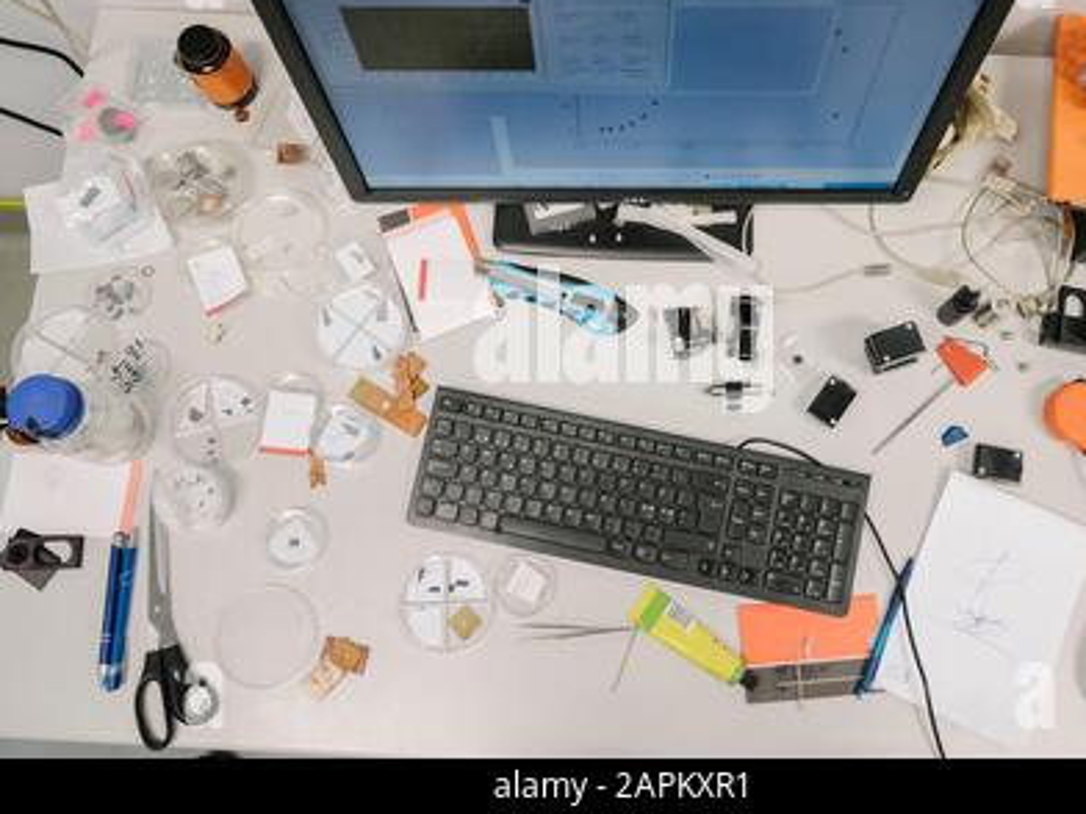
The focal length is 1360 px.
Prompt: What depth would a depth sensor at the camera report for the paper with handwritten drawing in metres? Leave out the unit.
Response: 1.33

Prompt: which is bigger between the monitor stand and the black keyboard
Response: black keyboard

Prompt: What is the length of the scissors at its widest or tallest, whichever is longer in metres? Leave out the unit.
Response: 0.21

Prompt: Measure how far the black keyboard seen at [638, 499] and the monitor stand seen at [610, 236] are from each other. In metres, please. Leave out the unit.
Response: 0.29

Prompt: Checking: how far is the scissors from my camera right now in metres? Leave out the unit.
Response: 1.31

